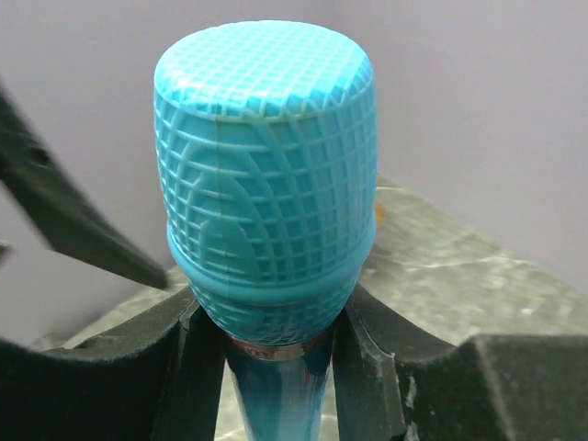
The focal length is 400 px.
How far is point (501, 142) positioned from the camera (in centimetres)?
62.1

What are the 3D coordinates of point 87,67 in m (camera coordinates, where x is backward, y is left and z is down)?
(-0.519, 0.270, -0.200)

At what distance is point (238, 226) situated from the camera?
0.231ft

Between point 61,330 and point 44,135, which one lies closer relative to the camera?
point 44,135

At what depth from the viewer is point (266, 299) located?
0.080m

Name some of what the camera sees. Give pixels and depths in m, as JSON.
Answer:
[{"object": "light blue microphone", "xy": [266, 165], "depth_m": 0.064}]

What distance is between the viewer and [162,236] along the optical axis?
748mm

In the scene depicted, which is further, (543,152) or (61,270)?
(61,270)

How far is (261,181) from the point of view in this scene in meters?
0.066

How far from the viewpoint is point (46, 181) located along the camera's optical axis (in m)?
0.173

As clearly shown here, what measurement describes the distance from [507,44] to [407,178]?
1.104 feet

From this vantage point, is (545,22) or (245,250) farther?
(545,22)

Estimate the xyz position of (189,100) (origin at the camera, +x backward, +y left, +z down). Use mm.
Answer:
(-61, 16, -18)

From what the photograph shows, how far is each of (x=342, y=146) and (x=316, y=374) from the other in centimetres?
7.4

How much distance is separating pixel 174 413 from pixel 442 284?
671 millimetres

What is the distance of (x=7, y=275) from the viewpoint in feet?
1.938

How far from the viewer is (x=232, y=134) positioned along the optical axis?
6.1 centimetres

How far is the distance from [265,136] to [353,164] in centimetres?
1.8
